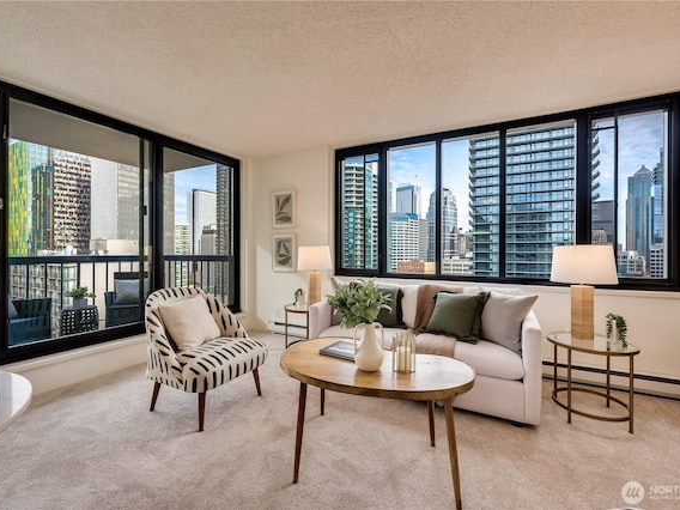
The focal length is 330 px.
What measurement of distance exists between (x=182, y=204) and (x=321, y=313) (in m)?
2.31

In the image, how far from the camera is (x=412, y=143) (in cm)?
391

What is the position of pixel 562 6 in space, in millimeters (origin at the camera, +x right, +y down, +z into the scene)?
(1202, -1341, 1775)

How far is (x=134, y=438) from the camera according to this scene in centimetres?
209

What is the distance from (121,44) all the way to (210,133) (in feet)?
5.38

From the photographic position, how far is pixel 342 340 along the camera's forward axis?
7.48ft

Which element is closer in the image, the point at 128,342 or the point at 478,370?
the point at 478,370

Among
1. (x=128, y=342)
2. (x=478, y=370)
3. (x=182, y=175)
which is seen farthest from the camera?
(x=182, y=175)

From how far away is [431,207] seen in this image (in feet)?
12.6

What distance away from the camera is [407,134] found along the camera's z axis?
150 inches

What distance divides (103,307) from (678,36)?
510cm

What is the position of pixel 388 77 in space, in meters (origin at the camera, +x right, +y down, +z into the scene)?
(0.37, -1.35, 2.54)

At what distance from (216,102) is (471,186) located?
266 centimetres

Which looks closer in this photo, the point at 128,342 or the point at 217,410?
the point at 217,410

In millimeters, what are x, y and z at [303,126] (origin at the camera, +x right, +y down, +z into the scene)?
(-385, -1379, 3598)

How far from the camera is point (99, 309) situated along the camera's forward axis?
11.3 feet

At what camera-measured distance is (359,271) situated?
4194 mm

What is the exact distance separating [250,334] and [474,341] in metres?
3.12

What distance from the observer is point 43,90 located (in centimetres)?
280

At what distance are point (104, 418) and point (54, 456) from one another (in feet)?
1.39

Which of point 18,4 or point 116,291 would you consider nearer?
point 18,4

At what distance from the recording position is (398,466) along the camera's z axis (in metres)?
1.77

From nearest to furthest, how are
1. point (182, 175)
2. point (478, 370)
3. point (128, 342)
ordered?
point (478, 370), point (128, 342), point (182, 175)
